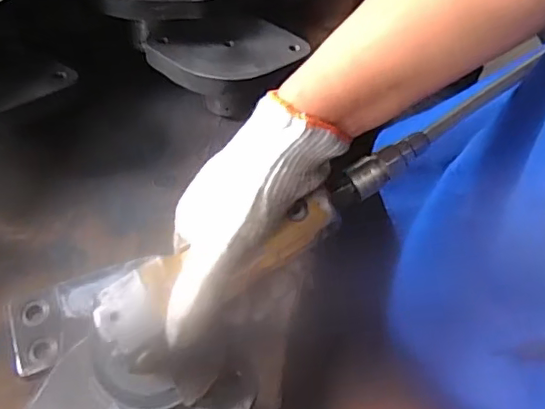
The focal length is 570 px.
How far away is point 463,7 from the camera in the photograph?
0.314m

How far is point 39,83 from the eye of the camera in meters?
0.538

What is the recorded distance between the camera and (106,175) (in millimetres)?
599

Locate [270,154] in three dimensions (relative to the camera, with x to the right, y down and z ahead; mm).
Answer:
(-1, -30, 333)

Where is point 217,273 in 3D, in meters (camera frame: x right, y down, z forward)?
(-0.032, 0.039, 0.334)

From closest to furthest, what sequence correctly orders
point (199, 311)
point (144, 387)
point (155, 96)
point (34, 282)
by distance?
point (199, 311)
point (144, 387)
point (34, 282)
point (155, 96)

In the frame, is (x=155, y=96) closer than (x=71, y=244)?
No

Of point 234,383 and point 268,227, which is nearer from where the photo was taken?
point 268,227

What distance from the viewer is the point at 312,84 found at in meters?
0.327

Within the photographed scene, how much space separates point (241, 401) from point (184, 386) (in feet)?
0.153

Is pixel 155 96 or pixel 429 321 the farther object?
pixel 155 96

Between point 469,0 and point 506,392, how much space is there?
0.276 meters

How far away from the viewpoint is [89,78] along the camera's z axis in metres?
0.624

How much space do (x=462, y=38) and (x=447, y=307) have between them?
0.245 meters

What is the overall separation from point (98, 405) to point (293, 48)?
0.393 m

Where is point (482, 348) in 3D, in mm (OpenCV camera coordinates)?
(160, 108, 442)

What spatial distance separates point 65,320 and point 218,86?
260 millimetres

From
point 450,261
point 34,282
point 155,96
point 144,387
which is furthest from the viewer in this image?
point 155,96

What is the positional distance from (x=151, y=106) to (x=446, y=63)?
404 millimetres

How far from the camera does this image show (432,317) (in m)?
0.499

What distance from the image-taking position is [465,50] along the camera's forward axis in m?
0.325

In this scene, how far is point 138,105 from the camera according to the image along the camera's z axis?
2.112 ft

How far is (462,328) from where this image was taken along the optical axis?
463 mm
